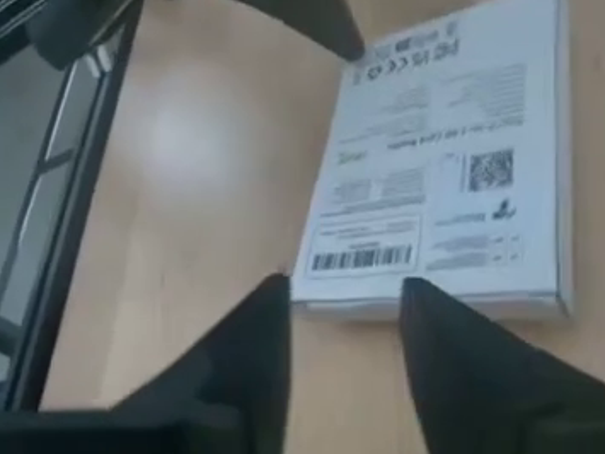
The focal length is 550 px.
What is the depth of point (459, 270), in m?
0.155
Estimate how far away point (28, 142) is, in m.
2.096
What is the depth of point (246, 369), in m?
0.065
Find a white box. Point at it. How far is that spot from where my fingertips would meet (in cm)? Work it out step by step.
Where the fingertips would meet: pixel (362, 311), depth ≈ 10.9 cm
White box: pixel (440, 205), depth ≈ 16.9 cm
Ahead = object depth - fingertip depth = 16.9 - 10.9 = 6.0 cm
Right of the fingertips ≈ 3.0 cm
Down from the fingertips ≈ -2.2 cm
Total distance = sqrt(ahead^2 + right^2 + down^2) = sqrt(6.0^2 + 3.0^2 + (-2.2)^2) = 7.1 cm
